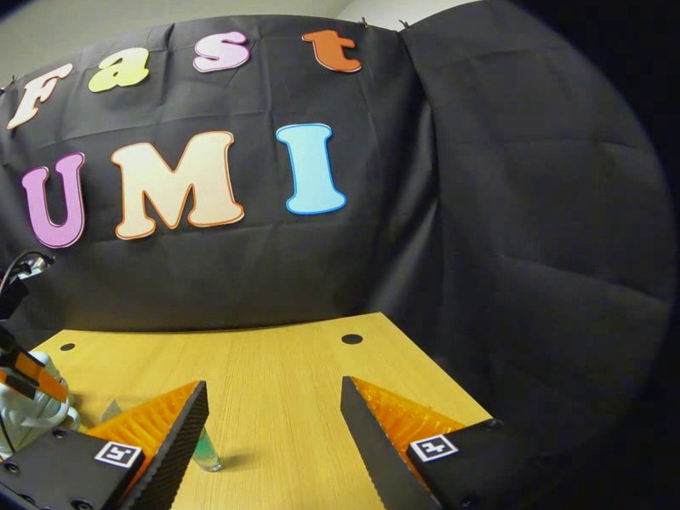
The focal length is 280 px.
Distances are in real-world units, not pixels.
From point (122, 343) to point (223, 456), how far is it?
1.711 feet

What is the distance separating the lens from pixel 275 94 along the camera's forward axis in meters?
0.689

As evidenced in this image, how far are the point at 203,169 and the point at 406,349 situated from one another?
0.741m

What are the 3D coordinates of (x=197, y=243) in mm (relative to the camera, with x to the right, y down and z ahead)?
(-370, -39, 650)

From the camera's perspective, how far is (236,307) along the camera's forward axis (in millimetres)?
712

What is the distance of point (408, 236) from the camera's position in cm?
87.0

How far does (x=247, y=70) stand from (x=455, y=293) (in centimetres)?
106.6

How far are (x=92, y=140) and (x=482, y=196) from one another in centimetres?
119.0

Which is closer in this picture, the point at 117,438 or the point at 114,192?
the point at 117,438

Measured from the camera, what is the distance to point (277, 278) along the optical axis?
0.733 meters

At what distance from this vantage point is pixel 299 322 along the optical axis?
779mm

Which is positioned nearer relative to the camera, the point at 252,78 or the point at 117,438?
the point at 117,438

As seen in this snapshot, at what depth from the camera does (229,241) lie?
67.6cm

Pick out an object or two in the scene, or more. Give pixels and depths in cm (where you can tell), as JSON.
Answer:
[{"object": "suitcase", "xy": [12, 416]}, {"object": "bottle", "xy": [207, 455], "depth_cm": 21.9}]

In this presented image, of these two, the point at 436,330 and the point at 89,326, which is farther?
the point at 436,330

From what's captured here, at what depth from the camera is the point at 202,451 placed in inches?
8.43

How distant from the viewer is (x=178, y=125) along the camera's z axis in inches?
23.58

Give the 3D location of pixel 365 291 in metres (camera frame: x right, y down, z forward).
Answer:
(0.082, 0.127, 0.843)
